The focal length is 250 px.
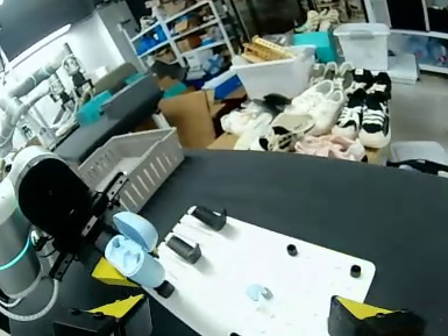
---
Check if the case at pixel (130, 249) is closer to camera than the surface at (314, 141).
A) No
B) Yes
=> B)
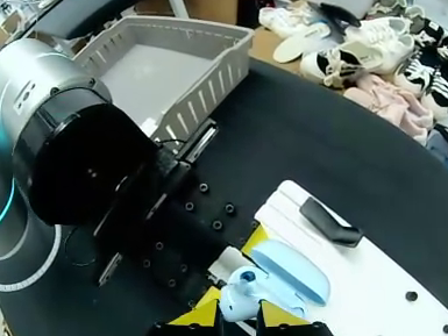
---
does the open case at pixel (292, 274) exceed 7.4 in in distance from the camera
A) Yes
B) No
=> B)
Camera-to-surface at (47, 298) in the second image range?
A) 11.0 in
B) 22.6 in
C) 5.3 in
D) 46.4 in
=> A)
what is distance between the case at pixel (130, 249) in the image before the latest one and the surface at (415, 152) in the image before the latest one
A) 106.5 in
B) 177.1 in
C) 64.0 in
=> C)
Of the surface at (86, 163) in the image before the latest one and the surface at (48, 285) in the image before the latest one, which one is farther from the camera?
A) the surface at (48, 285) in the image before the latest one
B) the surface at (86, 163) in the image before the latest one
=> B)
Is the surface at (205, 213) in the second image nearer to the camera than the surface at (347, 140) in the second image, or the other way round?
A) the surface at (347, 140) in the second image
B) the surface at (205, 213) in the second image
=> B)
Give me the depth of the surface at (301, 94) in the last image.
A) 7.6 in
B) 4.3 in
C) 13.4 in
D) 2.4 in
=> C)
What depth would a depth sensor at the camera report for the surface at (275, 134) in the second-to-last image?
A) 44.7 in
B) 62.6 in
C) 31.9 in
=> C)
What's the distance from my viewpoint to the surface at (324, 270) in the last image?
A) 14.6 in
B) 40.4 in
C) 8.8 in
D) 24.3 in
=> C)
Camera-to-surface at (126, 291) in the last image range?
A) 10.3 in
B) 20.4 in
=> A)
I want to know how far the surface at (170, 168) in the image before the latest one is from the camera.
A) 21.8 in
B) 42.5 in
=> A)
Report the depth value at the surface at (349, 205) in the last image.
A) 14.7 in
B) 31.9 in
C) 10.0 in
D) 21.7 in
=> C)
